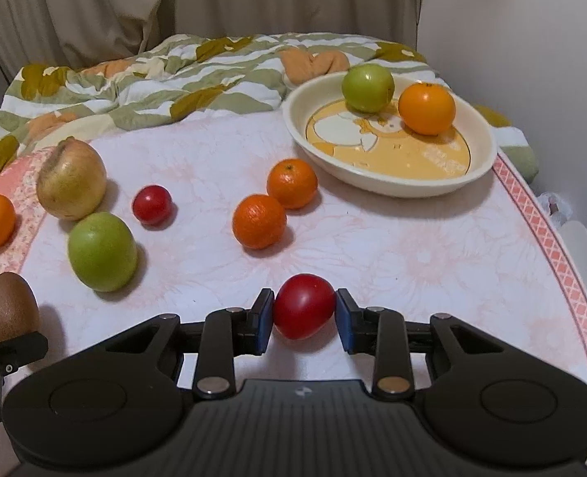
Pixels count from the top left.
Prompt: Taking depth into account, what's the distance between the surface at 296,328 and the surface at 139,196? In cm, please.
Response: It comes to 16.0 centimeters.

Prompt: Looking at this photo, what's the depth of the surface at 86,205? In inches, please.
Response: Roughly 8.7 inches from the viewpoint.

